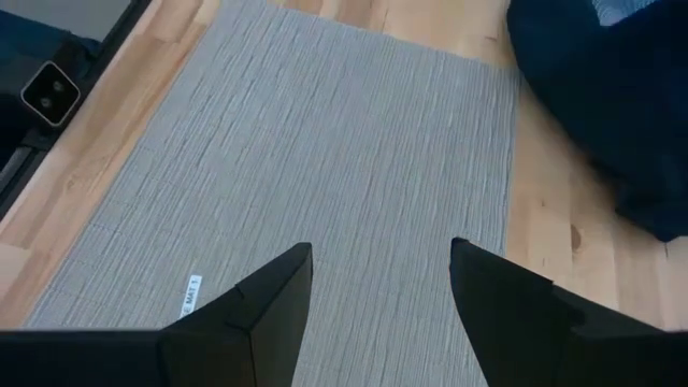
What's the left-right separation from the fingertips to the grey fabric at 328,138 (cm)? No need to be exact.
left: 3 cm
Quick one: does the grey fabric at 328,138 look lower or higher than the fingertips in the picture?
higher
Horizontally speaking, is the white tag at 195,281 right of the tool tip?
no
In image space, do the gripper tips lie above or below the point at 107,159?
below
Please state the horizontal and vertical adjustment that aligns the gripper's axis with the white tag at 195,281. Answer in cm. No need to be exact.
left: 13 cm, then down: 11 cm
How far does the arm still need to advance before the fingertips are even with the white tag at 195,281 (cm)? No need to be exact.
approximately 15 cm
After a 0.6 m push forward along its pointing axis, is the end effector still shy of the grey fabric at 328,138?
no
